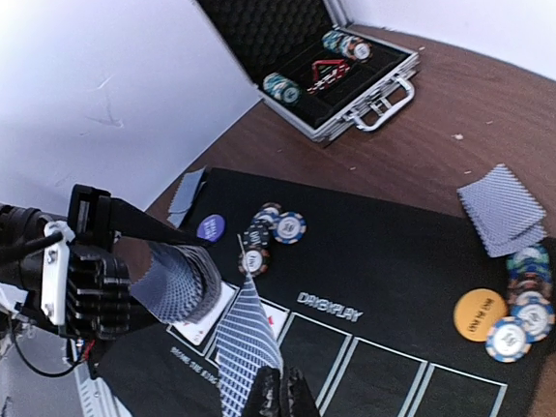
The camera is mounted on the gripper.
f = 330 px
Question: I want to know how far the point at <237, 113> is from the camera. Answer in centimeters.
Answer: It's about 65.6 centimeters away.

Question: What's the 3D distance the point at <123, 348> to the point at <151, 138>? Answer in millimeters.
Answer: It's about 388 millimeters.

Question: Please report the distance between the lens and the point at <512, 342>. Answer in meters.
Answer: About 0.213 meters.

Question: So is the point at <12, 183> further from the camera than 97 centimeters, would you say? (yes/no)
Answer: no

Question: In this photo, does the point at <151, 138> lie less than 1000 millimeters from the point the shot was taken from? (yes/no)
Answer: yes

